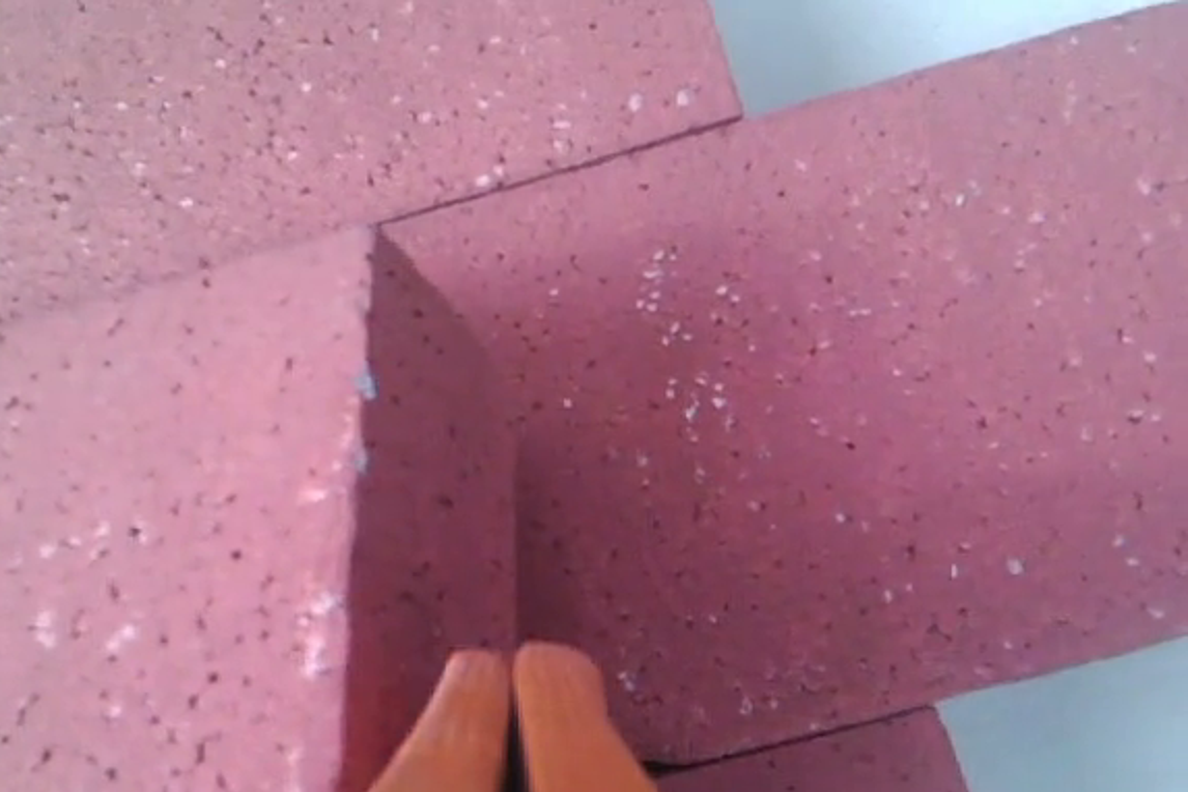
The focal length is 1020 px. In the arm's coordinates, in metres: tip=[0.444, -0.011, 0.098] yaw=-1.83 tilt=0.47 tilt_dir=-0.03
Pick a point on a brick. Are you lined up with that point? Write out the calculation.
Brick: at (844, 357)
Spot straight below the gripper: (553, 662)
Gap right in the image ≈ 0.056 m
Gap up in the image ≈ 0.059 m
Image right, in the arm's axes = (cos(yaw), sin(yaw)) = (cos(-1.83), sin(-1.83)) = (-0.256, -0.967)
Image up, in the arm's axes = (-sin(yaw), cos(yaw)) = (0.967, -0.256)
Move = gap right * image right + gap up * image up = 0.056 * (-0.256, -0.967) + 0.059 * (0.967, -0.256) = (0.043, -0.069) m
Goal = tip + move = (0.444, -0.011) + (0.043, -0.069) = (0.487, -0.080) m
Length of the move = sqrt(0.043^2 + (-0.069)^2) = 0.081 m
Lined up (within 0.02 m)? 0.081 >= 0.02, so no
